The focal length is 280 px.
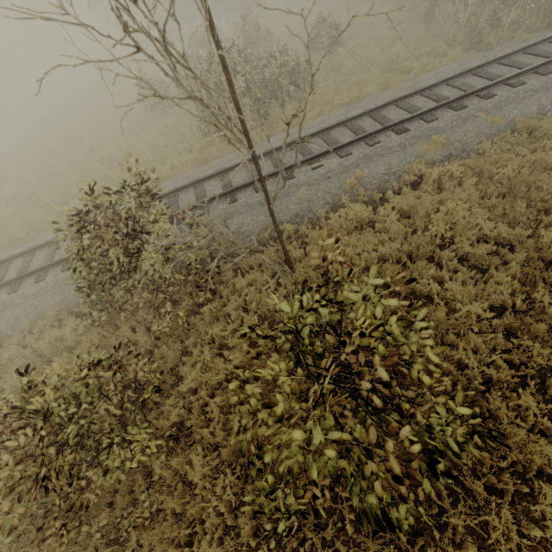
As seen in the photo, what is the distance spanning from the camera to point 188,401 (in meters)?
6.07

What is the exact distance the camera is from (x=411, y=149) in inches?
348

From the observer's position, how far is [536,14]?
11.5 m

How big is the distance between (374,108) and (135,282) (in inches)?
407

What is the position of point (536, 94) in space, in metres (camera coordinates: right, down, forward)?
(8.42, -5.88, 8.94)

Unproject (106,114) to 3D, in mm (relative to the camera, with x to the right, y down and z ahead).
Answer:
(-13078, -12479, 21297)

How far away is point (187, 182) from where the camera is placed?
36.2 feet

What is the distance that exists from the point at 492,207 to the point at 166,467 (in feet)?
31.8

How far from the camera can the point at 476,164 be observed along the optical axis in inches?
301

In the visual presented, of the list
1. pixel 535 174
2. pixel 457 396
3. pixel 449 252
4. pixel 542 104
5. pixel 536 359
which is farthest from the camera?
pixel 542 104

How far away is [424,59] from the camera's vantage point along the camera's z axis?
12719mm

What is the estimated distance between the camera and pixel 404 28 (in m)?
16.7

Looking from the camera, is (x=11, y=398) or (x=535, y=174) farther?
(x=535, y=174)

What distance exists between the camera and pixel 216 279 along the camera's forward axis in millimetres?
8164

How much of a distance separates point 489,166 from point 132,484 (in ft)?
36.3

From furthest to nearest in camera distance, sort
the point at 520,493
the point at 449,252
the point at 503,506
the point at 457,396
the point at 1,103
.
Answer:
the point at 1,103 → the point at 449,252 → the point at 520,493 → the point at 503,506 → the point at 457,396

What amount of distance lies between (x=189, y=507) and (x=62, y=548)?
1.69m

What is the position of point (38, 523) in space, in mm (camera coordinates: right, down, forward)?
(-3592, 3735, 4172)

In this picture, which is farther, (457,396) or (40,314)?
(40,314)

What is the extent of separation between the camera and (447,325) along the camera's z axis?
222 inches

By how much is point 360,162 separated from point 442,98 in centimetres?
419

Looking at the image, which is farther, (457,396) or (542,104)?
(542,104)
